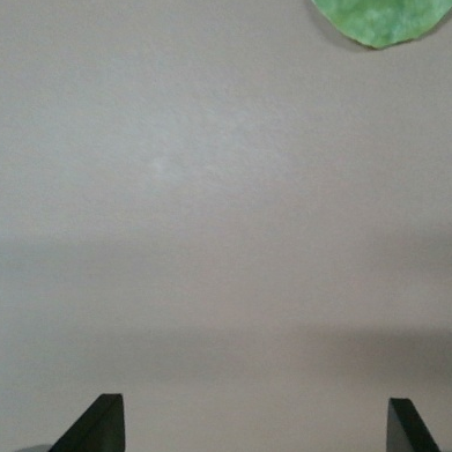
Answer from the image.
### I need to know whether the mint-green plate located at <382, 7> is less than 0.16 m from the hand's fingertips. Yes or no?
No

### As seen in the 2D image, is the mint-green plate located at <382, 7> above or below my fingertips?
Above

